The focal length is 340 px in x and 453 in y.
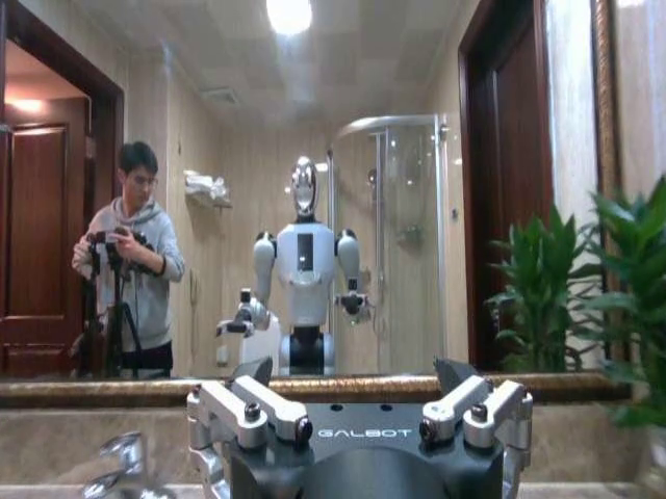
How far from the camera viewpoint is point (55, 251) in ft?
6.20

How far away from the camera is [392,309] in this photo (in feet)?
8.96

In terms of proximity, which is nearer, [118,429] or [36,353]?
[118,429]

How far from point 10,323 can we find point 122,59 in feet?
4.29

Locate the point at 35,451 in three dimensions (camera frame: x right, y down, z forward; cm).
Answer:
(-60.9, 29.7, 66.8)

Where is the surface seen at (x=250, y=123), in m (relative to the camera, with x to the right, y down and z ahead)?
(-0.765, -0.842, 2.878)

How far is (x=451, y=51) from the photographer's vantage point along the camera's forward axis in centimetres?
202.7

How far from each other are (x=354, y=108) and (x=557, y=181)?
2009mm

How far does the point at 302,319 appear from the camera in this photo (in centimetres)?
145.8

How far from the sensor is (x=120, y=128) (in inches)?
78.64

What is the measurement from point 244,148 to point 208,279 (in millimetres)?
909

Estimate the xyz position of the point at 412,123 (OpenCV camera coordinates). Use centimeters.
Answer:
(47.9, -64.8, 222.1)

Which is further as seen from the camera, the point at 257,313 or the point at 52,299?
the point at 52,299

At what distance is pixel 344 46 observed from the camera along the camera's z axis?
210.0 cm

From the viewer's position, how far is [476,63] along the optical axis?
5.501ft

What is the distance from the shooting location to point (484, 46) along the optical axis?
1637mm

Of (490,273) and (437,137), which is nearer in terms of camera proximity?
(490,273)

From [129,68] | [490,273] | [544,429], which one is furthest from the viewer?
[129,68]

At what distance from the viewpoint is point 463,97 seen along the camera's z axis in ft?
5.47

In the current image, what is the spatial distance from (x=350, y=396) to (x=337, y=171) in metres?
2.38

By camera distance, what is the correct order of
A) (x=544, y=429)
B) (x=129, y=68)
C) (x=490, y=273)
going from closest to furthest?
(x=544, y=429), (x=490, y=273), (x=129, y=68)

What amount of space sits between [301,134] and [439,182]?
128.3cm

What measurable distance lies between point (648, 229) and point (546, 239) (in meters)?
0.28
